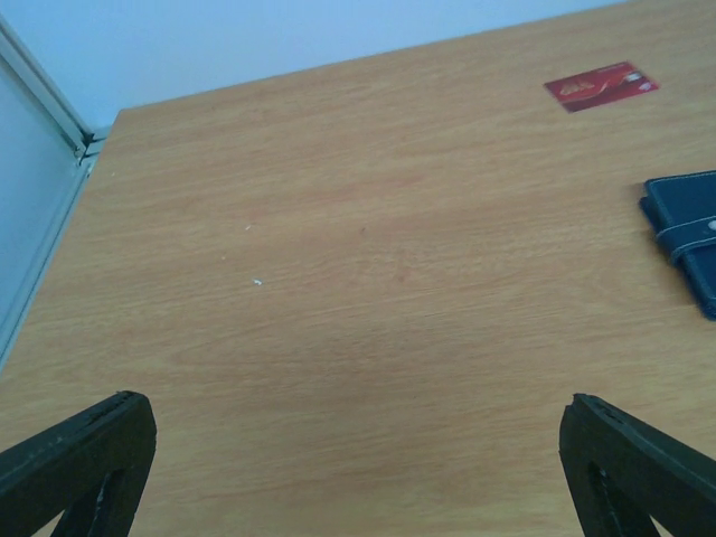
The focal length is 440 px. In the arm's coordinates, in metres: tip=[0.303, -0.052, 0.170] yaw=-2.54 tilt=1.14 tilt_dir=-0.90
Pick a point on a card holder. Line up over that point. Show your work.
Card holder: pixel (677, 204)
Where the gripper would land: (407, 533)
Gap right in the image ≈ 0.194 m
Gap up in the image ≈ 0.183 m
Image right, in the arm's axes = (cos(yaw), sin(yaw)) = (cos(-2.54), sin(-2.54)) = (-0.824, -0.566)
Image up, in the arm's axes = (-sin(yaw), cos(yaw)) = (0.566, -0.824)
Move = gap right × image right + gap up × image up = 0.194 × (-0.824, -0.566) + 0.183 × (0.566, -0.824) = (-0.056, -0.261) m
Target = tip + move = (0.303, -0.052) + (-0.056, -0.261) = (0.247, -0.313) m
Distance to move = √((-0.056)² + (-0.261)²) = 0.267 m
Already lined up (within 0.02 m)? 0.267 ≥ 0.02, so no
